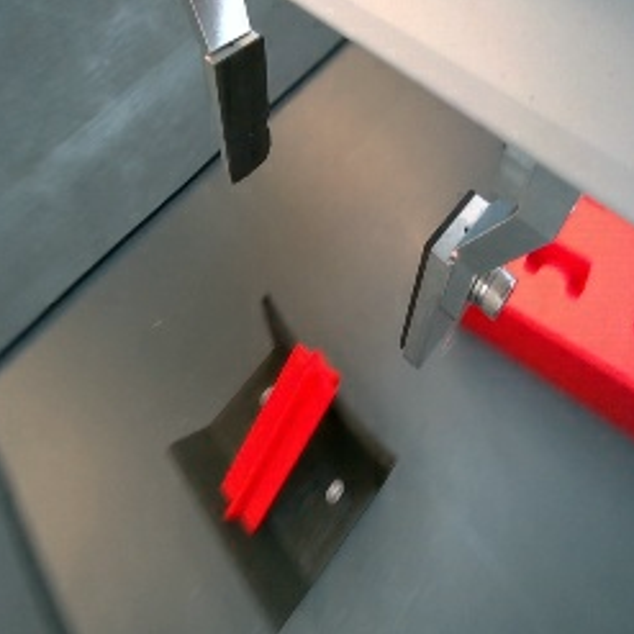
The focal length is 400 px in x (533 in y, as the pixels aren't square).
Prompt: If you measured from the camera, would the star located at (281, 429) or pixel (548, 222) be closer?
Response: Pixel (548, 222)

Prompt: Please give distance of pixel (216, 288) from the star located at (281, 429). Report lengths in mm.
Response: 146 millimetres

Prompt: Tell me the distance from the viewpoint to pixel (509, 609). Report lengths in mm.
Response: 277 millimetres

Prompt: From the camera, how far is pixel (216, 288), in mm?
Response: 365 millimetres

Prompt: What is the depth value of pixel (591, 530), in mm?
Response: 291 millimetres

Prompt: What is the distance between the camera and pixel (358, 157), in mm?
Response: 407 millimetres

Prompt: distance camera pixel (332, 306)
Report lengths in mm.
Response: 355 millimetres

